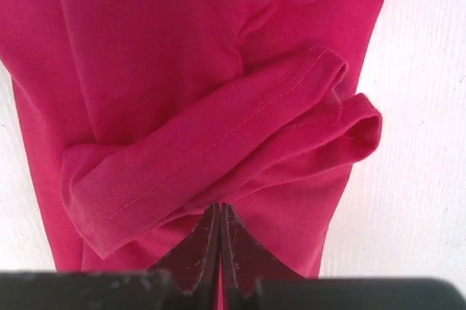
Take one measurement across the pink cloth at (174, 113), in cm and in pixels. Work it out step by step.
Physical size ≈ 16.7 cm
Opposite edges: (18, 113), (378, 113)
Size in pixels = 378 - 18 = 360 px
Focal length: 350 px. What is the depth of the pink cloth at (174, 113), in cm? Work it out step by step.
Distance = focal length * physical size / size in pixels = 350 * 16.7 / 360 = 16.2 cm
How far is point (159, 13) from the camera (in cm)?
14.1
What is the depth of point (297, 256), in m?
0.18
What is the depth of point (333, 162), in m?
0.15
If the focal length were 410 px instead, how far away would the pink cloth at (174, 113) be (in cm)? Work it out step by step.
Distance = focal length * physical size / size in pixels = 410 * 16.7 / 360 = 19.0 cm
